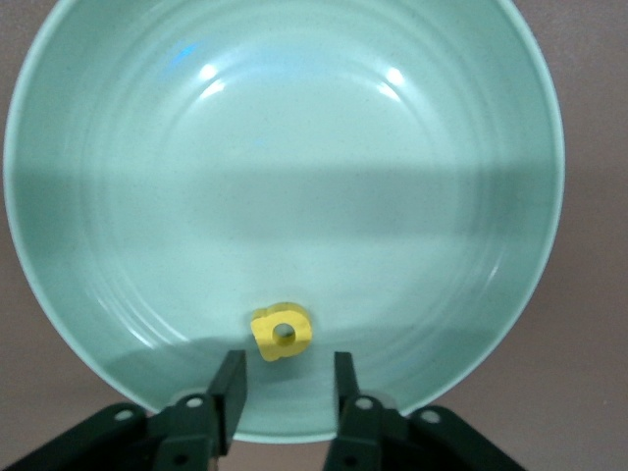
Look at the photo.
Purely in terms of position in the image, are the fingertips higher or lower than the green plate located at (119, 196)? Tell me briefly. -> The fingertips are lower in the image.
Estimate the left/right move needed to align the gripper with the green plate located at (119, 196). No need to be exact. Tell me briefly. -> 0.06 m to the left, approximately.
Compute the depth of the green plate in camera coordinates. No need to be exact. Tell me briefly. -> 0.14 m.
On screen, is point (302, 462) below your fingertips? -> Yep.
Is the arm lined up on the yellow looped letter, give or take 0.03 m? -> Yep.
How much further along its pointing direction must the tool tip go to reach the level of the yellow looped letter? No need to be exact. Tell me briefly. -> The yellow looped letter: 0.01 m.
